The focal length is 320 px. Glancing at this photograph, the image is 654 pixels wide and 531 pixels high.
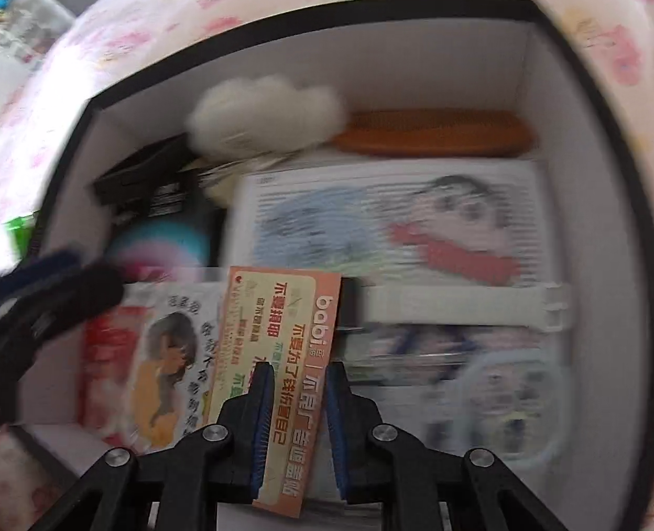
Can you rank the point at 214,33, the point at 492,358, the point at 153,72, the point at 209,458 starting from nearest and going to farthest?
the point at 209,458, the point at 492,358, the point at 153,72, the point at 214,33

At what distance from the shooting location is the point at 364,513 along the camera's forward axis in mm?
103

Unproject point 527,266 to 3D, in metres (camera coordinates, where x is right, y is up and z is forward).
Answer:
(0.089, 0.001, 0.123)

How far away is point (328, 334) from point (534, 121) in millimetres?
168

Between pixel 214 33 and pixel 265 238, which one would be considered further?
pixel 214 33

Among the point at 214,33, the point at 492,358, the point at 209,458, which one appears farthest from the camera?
the point at 214,33

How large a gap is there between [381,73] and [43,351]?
0.878ft

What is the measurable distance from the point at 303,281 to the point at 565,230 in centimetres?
12.8

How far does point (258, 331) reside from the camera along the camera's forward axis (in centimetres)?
13.0

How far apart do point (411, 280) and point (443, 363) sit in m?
0.038

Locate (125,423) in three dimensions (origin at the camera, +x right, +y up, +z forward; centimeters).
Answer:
(-11.5, -9.0, 14.3)

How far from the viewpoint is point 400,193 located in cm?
15.0

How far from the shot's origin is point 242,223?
6.70 inches

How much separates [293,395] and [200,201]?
12.5cm

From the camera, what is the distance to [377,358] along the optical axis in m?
0.132

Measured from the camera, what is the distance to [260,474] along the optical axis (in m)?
0.069

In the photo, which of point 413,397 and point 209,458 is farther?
point 413,397

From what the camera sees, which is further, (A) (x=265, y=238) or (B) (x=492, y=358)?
(A) (x=265, y=238)

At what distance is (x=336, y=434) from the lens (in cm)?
7.9

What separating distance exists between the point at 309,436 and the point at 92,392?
0.154m

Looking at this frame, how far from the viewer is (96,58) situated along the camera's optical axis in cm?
33.5

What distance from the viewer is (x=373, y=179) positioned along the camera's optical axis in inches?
6.18

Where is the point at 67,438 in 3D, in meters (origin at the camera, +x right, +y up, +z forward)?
(-0.154, -0.102, 0.126)
